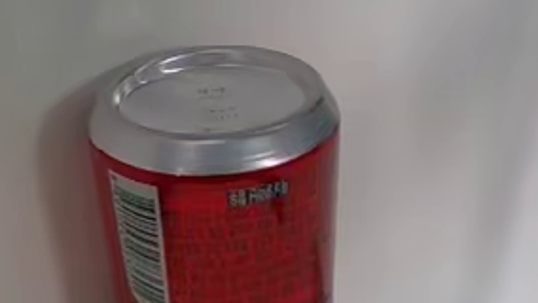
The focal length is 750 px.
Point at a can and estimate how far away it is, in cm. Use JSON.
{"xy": [216, 203], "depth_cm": 13.7}
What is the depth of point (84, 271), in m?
0.182
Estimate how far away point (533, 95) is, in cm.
34.4
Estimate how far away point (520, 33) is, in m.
0.308
